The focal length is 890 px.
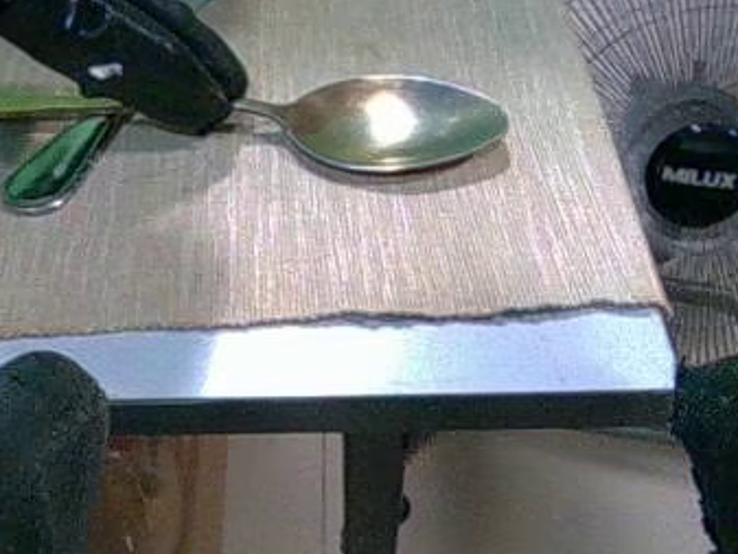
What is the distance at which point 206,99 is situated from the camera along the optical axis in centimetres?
25.9

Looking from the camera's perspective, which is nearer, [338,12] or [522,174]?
[522,174]

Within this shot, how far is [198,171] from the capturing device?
0.254 metres

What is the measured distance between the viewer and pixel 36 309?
0.222 m

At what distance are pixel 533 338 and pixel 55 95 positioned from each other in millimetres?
164

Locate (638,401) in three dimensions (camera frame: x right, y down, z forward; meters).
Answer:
(0.065, 0.031, 0.218)

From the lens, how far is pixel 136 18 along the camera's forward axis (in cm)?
24.1

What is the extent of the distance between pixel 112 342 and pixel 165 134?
0.075 m

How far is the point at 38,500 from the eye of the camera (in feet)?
0.255

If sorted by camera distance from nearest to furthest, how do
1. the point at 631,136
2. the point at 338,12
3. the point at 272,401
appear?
the point at 272,401, the point at 338,12, the point at 631,136

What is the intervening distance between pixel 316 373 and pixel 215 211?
0.059 metres

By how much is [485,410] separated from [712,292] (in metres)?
0.682

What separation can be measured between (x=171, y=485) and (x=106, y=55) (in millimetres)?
403

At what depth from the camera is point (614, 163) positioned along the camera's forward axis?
0.870 ft

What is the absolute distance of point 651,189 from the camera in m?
0.757

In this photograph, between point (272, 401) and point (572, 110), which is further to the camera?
point (572, 110)

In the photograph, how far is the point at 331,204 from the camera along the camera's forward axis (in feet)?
0.814

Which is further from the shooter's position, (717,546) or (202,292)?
(202,292)

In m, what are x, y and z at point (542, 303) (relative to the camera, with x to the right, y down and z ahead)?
(0.044, 0.007, 0.230)

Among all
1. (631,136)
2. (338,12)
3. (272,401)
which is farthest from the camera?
(631,136)

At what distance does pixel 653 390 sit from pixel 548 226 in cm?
5.5

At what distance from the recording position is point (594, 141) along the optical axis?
0.270 meters

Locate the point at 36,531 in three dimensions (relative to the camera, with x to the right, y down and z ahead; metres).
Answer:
(-0.029, 0.022, 0.076)
